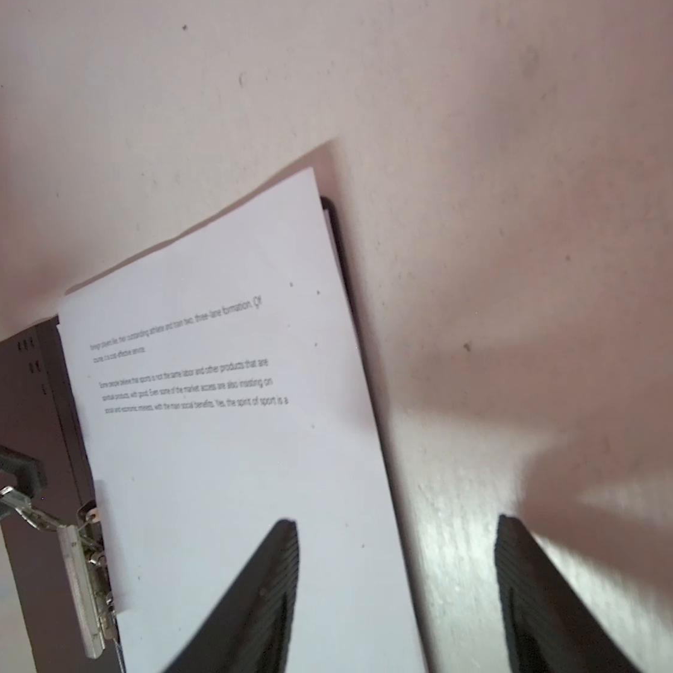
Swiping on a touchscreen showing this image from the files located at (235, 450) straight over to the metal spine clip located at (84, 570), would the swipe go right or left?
left
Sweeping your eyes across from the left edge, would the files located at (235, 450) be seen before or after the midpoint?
before
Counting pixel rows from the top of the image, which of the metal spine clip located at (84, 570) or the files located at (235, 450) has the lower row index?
the files
